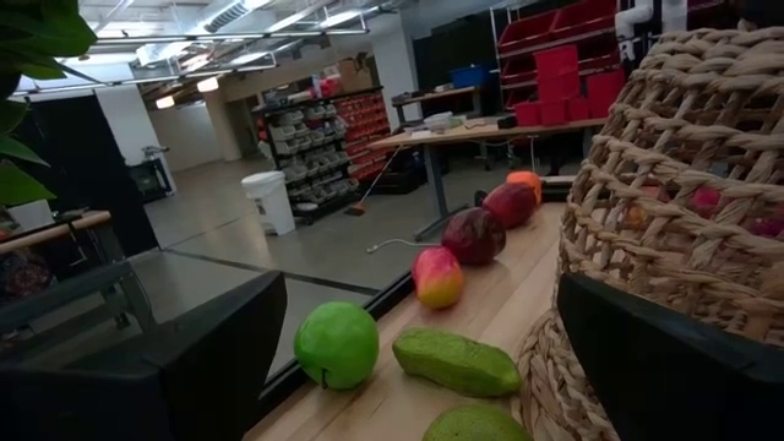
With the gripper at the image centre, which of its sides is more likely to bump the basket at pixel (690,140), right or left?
right
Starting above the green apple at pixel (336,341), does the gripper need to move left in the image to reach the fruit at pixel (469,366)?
no
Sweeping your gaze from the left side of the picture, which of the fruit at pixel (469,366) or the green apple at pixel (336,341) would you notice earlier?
the green apple
